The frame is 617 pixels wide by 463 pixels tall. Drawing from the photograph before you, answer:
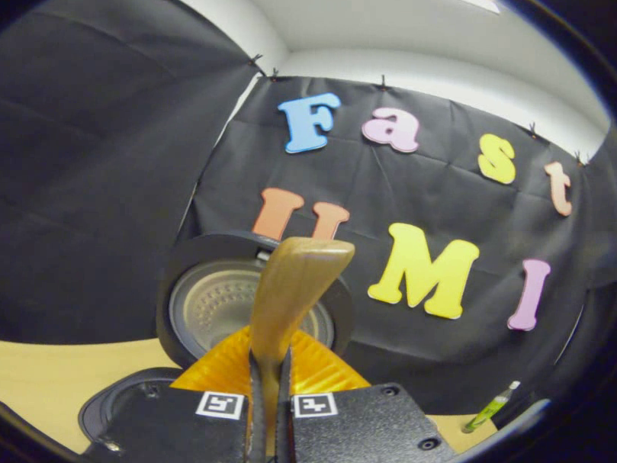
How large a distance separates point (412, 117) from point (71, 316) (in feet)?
5.579

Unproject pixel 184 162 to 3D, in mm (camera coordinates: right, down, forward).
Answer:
(-475, -314, 836)

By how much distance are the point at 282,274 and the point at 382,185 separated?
83.1cm

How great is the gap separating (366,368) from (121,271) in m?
0.987

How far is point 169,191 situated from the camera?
0.814 meters

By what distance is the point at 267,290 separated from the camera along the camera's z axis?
0.092 metres

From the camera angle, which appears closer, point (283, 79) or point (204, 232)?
point (204, 232)

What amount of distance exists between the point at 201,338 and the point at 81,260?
773 mm

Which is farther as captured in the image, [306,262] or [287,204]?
[287,204]

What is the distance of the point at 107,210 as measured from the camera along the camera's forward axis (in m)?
0.677

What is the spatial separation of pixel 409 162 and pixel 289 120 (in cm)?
51.3

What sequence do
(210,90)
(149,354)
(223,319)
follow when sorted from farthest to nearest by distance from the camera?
(210,90)
(149,354)
(223,319)

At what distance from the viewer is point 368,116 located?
2.989ft

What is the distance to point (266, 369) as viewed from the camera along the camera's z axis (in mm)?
96

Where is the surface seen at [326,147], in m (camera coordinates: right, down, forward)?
(0.078, -0.357, 0.878)

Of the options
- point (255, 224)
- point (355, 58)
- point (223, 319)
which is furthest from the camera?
point (355, 58)

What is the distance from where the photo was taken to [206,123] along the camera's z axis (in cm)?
88.6

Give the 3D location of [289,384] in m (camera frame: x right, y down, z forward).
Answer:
(-0.004, 0.069, 0.080)

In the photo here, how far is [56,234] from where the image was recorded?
1.610ft

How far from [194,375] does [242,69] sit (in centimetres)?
146.7

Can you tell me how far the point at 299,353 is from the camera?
0.107m

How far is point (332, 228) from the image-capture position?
804 mm
